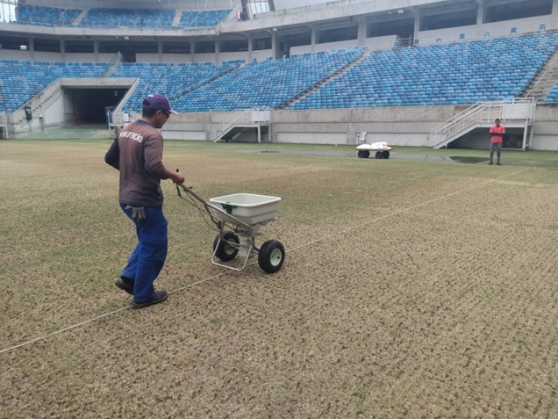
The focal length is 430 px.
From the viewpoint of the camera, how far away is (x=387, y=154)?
17.2m

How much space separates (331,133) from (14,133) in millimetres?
26967

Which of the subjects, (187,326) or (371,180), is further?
(371,180)

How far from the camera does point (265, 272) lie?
4.66 meters

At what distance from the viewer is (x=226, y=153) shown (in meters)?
20.5

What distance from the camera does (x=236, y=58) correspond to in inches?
1871

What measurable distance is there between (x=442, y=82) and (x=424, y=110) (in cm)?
457

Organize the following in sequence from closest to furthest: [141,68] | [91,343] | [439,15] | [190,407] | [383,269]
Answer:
[190,407], [91,343], [383,269], [439,15], [141,68]

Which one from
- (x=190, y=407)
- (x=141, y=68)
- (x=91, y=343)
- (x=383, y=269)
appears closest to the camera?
(x=190, y=407)

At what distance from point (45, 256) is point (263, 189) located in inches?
212

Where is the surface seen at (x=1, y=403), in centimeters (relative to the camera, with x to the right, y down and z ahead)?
(-161, 112, 250)

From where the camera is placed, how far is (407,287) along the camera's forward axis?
423 centimetres

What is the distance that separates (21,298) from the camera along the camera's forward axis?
397cm

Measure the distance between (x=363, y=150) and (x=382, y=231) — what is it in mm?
11699

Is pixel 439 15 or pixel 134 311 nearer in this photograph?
pixel 134 311

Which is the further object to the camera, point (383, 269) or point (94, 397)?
point (383, 269)

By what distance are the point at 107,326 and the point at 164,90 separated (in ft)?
135

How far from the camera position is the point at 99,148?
2364 cm

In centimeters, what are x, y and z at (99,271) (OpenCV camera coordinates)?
(-194, 67, 467)

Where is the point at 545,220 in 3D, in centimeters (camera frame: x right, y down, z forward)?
(430, 17, 697)

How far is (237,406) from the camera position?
2.49 metres

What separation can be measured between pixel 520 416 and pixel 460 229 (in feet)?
14.2

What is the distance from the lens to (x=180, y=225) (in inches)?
268
